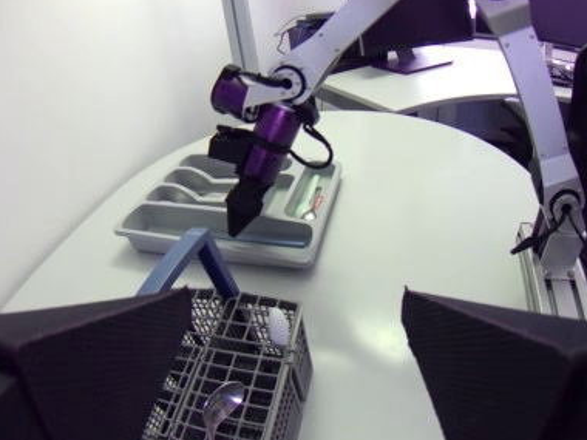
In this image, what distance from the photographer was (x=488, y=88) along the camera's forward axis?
3.471 ft

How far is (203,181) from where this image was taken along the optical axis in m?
0.712

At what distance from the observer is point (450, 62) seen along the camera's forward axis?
134.1cm

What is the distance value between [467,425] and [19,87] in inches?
32.38

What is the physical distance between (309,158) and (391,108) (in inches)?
14.46

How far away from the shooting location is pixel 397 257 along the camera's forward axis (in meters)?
0.498

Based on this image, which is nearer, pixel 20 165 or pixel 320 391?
pixel 320 391

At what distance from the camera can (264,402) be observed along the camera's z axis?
9.75 inches

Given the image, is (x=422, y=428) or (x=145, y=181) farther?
(x=145, y=181)

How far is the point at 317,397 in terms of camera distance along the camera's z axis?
0.347 meters

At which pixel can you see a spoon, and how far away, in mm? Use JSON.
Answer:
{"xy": [220, 409], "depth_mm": 205}

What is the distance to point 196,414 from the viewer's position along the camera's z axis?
0.765 feet

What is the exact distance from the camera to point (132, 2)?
75.5 cm

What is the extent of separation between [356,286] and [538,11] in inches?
63.87

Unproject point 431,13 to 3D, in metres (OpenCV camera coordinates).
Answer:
(0.571, -0.855, 1.186)

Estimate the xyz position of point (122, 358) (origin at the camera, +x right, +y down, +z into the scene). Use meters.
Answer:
(-0.037, 0.030, 0.066)

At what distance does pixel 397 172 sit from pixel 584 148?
0.682 metres

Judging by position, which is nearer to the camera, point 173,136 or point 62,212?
point 62,212
